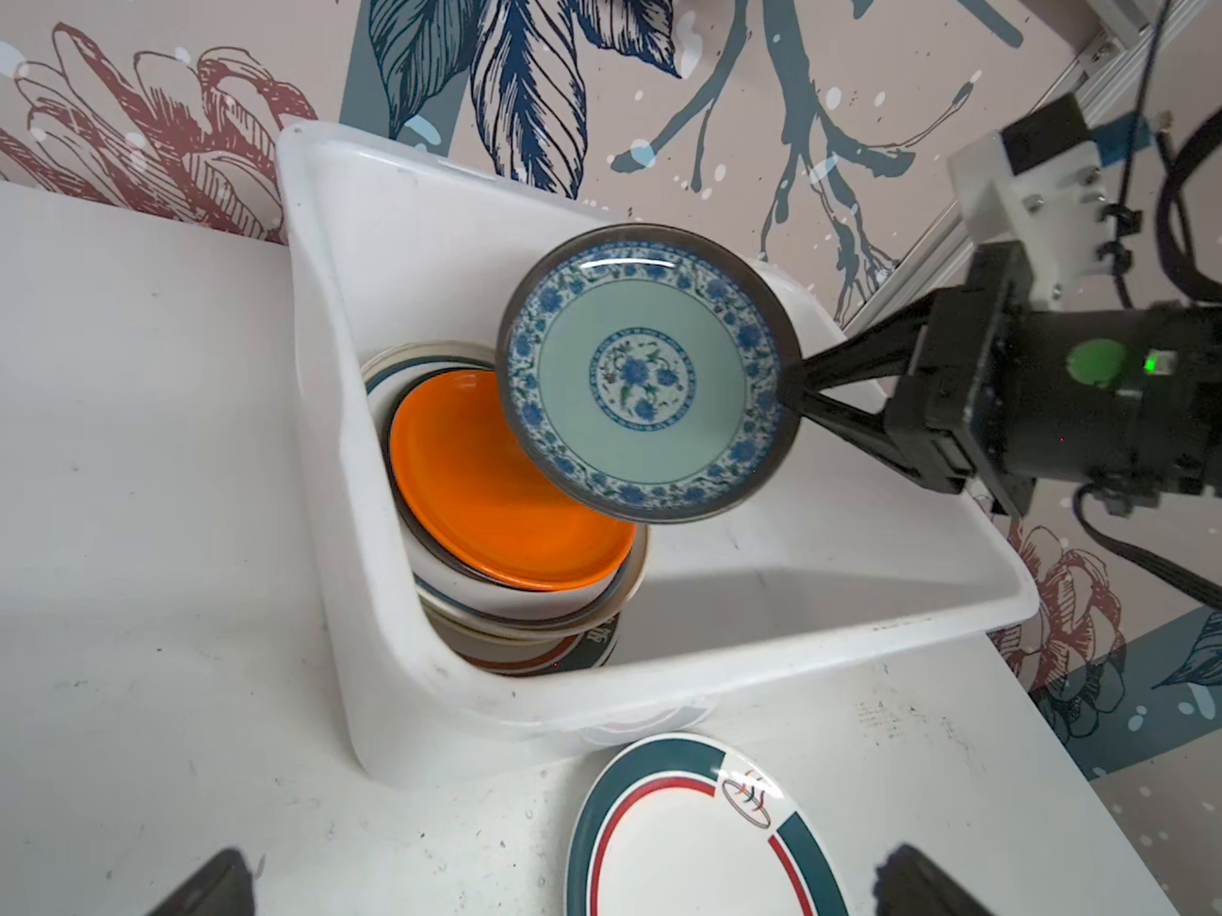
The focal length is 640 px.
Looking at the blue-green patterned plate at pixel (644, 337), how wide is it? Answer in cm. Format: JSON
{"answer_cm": 14.0}

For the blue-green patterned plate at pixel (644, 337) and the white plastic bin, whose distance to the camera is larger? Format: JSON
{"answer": "white plastic bin"}

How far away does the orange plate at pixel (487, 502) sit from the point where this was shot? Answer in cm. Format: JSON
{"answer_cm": 35.2}

